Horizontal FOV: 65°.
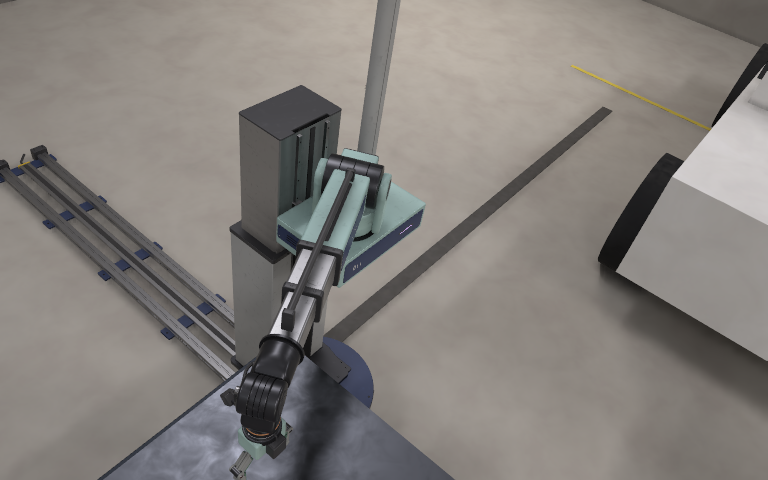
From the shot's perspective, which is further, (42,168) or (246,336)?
(42,168)

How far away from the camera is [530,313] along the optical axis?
291.0cm

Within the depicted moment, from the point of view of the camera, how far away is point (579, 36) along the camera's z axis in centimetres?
536.7

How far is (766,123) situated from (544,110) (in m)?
1.681

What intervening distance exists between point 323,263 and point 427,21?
4.378 meters

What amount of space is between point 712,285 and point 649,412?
0.599 m

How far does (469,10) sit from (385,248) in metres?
4.395

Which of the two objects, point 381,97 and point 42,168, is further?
point 42,168

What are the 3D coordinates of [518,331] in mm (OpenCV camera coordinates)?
(623, 424, 2818)

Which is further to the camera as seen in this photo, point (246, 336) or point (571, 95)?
point (571, 95)

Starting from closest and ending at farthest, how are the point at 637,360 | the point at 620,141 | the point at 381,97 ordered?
the point at 381,97 → the point at 637,360 → the point at 620,141

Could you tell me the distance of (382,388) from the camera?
2494 mm

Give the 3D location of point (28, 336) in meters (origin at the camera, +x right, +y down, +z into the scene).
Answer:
(-1.422, 0.386, 2.433)

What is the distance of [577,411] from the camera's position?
8.363 feet

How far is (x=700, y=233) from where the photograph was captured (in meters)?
2.421

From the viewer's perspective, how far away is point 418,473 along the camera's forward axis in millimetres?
1286

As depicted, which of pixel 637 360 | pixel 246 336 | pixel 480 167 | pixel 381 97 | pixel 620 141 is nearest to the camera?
pixel 381 97

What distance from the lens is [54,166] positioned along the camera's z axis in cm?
311.7

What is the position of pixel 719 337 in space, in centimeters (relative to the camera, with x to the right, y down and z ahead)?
(164.0, 47.7, 297.4)

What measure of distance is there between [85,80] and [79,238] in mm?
1466

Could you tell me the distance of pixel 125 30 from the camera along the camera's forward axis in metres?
4.301

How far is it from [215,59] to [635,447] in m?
3.474

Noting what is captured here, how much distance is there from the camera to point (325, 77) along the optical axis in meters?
4.228
